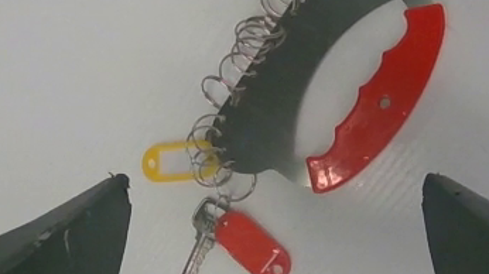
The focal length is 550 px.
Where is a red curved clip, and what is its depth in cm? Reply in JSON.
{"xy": [386, 99], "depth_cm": 29.3}
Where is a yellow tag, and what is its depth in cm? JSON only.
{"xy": [154, 167], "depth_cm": 32.4}
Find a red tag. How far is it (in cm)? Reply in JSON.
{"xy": [242, 236], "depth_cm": 30.3}
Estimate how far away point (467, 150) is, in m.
0.279
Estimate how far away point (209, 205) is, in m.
0.312
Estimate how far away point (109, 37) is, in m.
0.343
